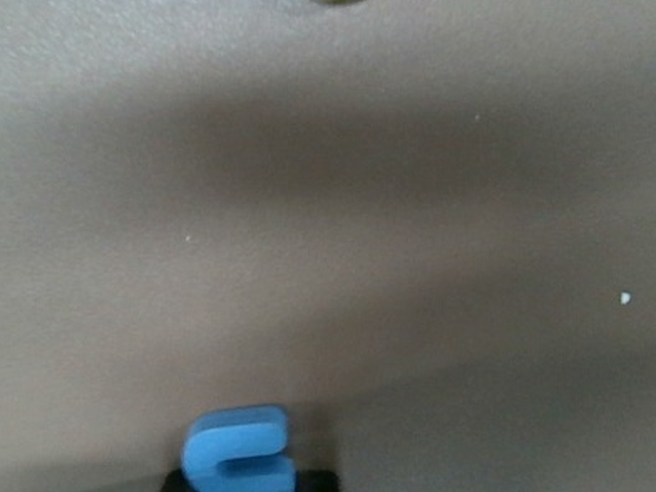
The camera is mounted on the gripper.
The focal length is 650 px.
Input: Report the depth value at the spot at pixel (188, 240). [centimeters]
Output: 13.4 cm
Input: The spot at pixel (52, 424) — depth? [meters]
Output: 0.145 m
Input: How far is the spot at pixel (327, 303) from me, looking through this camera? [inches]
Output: 5.5 in
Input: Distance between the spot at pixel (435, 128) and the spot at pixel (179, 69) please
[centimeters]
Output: 5.1 cm
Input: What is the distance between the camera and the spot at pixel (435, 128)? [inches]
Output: 5.1 in
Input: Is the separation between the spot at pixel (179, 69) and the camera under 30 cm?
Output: yep
